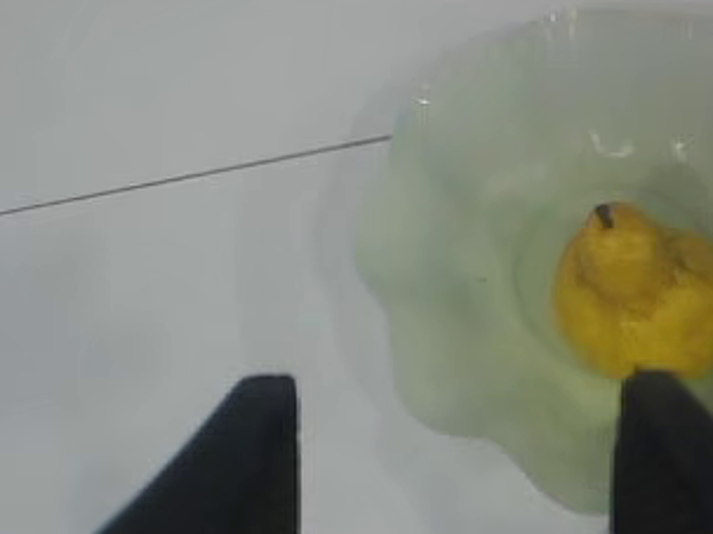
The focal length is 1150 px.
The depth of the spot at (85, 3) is 0.64 metres.
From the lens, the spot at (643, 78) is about 0.52 metres away.
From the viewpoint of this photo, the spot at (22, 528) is 0.53 metres away.
